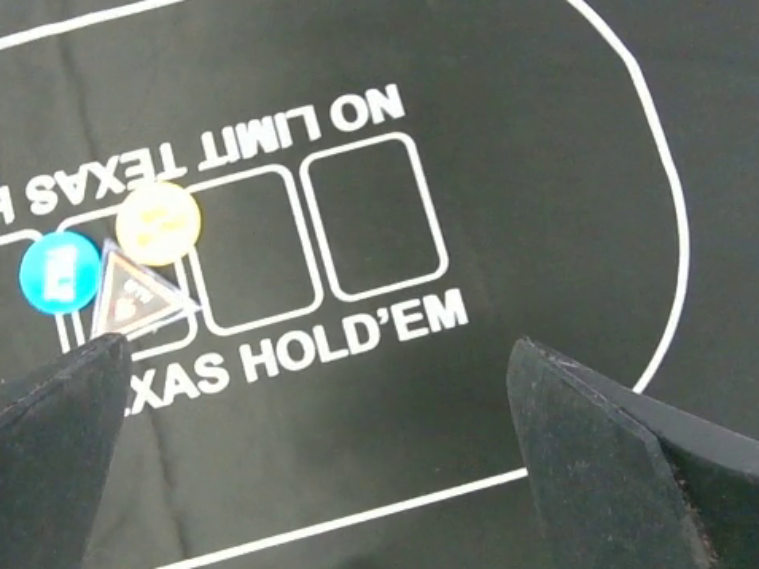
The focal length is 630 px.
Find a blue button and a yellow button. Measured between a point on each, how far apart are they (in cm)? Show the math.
Blue button: at (59, 269), depth ≈ 38.1 cm
Yellow button: at (159, 216), depth ≈ 38.6 cm
Gap in the image plane ≈ 6.8 cm
Depth gap = 38.6 - 38.1 = 0.5 cm
Total distance = √(gap in the image plane² + depth gap²) = √(6.8² + 0.5²) = 6.8 cm
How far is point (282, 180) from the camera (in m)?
0.39
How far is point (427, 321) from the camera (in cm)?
37.8
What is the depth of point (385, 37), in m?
0.40
